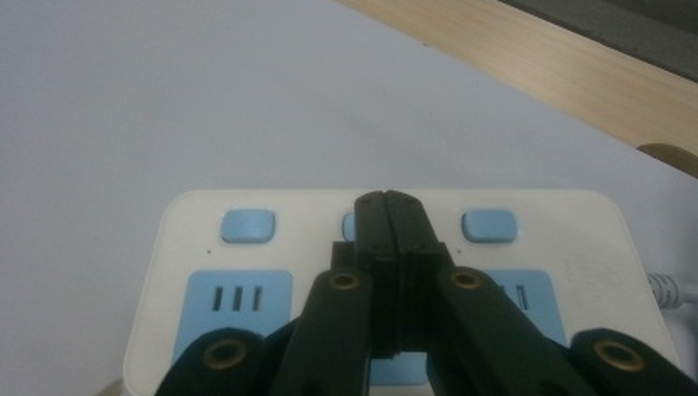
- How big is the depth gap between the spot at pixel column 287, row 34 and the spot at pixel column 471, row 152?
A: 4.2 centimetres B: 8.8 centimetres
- A
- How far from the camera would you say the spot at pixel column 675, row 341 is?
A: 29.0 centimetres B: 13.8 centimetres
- B
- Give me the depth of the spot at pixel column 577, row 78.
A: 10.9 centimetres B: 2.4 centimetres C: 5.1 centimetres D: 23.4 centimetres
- D
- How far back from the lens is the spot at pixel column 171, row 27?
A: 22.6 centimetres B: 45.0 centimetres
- A
